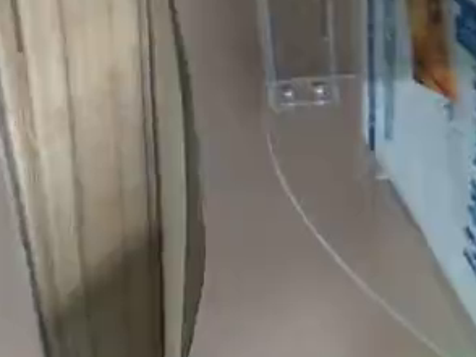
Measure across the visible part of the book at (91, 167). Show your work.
Physical size ≈ 2.6 cm
Endpoints: (10, 182), (187, 150)
Size in the image = √((187 - 10)² + (182 - 150)²) = 180 px
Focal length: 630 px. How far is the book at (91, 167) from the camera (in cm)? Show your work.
Depth = focal length · physical size / size in the image = 630 · 2.6 / 180 = 9.1 cm
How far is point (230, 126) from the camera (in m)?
0.441
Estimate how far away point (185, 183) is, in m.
0.100
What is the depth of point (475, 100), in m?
0.185
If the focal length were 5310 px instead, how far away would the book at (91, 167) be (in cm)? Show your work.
Depth = focal length · physical size / size in the image = 5310 · 2.6 / 180 = 76.7 cm
